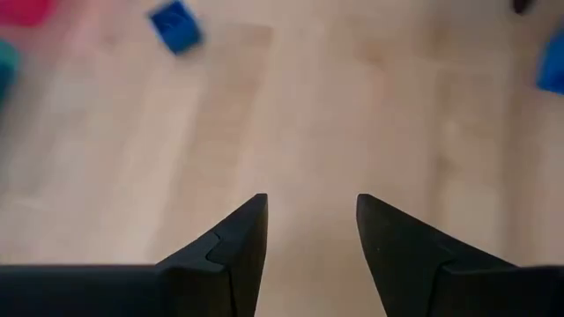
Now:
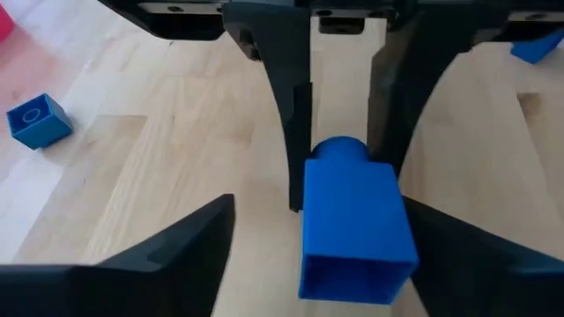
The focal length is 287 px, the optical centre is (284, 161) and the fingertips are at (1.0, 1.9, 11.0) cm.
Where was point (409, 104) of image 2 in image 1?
out of view
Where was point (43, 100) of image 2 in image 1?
[178, 4]
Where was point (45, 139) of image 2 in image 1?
[181, 43]
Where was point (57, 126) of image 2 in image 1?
[191, 31]
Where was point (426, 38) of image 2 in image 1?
out of view
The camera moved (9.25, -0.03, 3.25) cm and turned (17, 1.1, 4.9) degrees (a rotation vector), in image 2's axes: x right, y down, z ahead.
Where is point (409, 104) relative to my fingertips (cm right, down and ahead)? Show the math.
Same point in image 1: out of view, so can't triangulate
Estimated depth ≈ 10.2 cm
Right of the camera = (x − centre x) × depth ÷ focal length = (409 − 284) × 10.2 ÷ 287 = 4.4 cm
Down from the camera = (y − centre y) × depth ÷ focal length = (104 − 161) × 10.2 ÷ 287 = -2.0 cm
From the fingertips = (right, down, depth) − fingertips = (4.4, -2.0, 10.2) − (1.0, 1.9, 11.0) = (3.4, -3.9, -0.8) cm
Would the fingertips close on that exact spot? no
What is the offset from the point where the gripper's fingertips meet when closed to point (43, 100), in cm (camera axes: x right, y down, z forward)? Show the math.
Same point in image 1: (178, 4)
Lens distortion: small
With the camera's turn undone = (178, 4) rotated by (-17, -1.1, -4.9) degrees = (174, 109)
Parallax in x = 174 − 43 = 131 px
Pixels from centre = 174 − 284 = -110 px
Depth = (focal length × move right − pixels from centre × move ahead) ÷ parallax = (287 × 9.25 − (-110) × 3.25) ÷ 131 = (2654.75 − (-357.5)) ÷ 131 = 3012.25 ÷ 131 = 23.0 cm
Right of the camera ≈ -19.6 cm
Down from the camera ≈ -4.9 cm
From the fingertips = (right, down, depth) − fingertips = (-19.6, -4.9, 23.0) − (1.0, 1.9, 11.0) = (-20.6, -6.8, 12.0) cm
Would the fingertips close on that exact spot? no
